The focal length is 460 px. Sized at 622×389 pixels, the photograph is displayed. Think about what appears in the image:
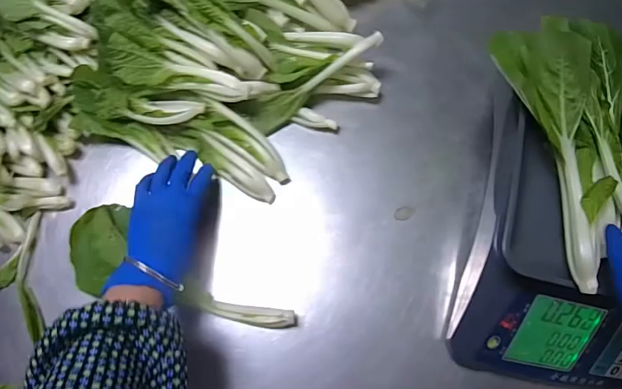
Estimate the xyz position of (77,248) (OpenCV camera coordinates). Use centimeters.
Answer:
(-27.4, 6.5, 48.4)

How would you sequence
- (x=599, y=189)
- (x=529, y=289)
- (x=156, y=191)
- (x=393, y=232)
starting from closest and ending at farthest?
(x=599, y=189), (x=529, y=289), (x=156, y=191), (x=393, y=232)

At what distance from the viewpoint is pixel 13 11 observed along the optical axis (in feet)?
1.58

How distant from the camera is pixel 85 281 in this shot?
0.48 meters

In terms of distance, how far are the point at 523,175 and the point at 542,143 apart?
0.132ft

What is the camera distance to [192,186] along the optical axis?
455 mm

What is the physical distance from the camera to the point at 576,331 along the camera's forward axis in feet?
1.30

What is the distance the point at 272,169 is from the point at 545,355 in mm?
364

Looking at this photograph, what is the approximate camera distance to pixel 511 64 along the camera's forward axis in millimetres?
364

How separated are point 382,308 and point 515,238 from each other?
17.4cm

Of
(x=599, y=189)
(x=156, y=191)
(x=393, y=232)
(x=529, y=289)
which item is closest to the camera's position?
(x=599, y=189)

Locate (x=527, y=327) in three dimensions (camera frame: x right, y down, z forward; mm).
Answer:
(216, 132, 401)

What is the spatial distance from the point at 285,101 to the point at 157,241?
0.730ft

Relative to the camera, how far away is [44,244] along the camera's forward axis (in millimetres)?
505

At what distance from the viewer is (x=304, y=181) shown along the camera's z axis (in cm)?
52.7

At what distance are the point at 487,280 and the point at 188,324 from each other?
12.93 inches

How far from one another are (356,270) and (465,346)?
14.5cm

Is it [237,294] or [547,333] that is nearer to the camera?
[547,333]

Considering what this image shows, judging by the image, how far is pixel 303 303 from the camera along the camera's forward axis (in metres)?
0.49

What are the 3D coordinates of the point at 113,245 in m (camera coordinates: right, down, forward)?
(-0.220, 0.058, 0.472)

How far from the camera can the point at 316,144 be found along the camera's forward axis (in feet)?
1.76

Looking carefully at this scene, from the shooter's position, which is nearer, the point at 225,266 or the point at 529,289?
the point at 529,289

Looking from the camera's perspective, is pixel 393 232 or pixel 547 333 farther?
pixel 393 232
